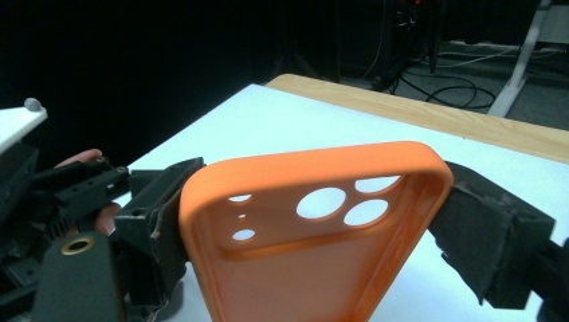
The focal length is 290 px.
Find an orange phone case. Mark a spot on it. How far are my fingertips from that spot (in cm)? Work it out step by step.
Where the fingertips would meet: pixel (307, 177), depth ≈ 11.2 cm
Orange phone case: pixel (297, 260), depth ≈ 9.4 cm
Ahead = object depth − fingertip depth = 9.4 − 11.2 = -1.8 cm
Right of the fingertips ≈ -0.5 cm
Down from the fingertips ≈ 2.6 cm
Distance = √(ahead² + right² + down²) = √((-1.8)² + (-0.5)² + 2.6²) = 3.2 cm
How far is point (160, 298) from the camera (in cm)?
7.0
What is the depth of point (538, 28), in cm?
123.3
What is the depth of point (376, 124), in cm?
43.4
